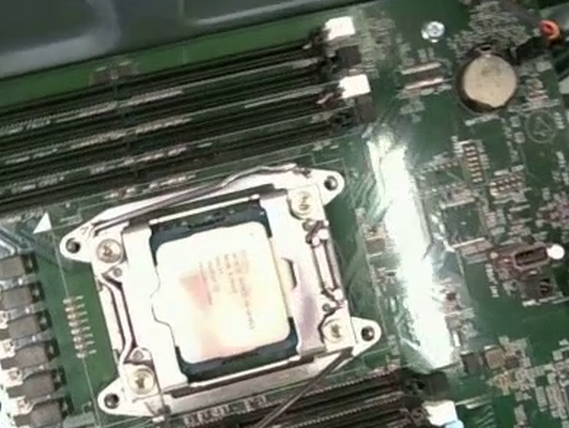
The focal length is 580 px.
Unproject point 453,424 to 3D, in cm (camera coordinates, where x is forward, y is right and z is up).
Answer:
(20.0, 5.8, -7.2)

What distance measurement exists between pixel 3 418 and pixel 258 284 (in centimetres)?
10.0

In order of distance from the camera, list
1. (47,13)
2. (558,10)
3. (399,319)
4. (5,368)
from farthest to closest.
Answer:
(558,10)
(399,319)
(5,368)
(47,13)

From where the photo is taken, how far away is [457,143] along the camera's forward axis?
0.222 m

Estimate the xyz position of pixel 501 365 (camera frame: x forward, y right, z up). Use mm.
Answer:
(219, 80, -56)

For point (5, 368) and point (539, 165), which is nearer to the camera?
point (5, 368)

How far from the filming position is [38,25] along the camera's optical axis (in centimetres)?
17.5

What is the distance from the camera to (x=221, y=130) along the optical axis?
206mm

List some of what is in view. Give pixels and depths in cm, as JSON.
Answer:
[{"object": "green motherboard", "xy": [466, 275], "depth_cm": 21.9}, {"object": "round silver coin battery", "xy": [489, 79], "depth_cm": 21.9}]

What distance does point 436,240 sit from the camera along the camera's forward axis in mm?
218

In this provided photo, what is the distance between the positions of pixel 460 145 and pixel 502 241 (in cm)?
3.9

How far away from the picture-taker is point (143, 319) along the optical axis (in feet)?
0.637

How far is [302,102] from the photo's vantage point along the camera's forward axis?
0.209m

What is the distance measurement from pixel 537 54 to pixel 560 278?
84 millimetres

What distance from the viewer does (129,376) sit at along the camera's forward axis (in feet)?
0.633

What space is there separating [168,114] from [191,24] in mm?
32

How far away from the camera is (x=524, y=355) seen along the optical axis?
220 millimetres

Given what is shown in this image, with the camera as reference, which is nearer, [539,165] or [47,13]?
[47,13]
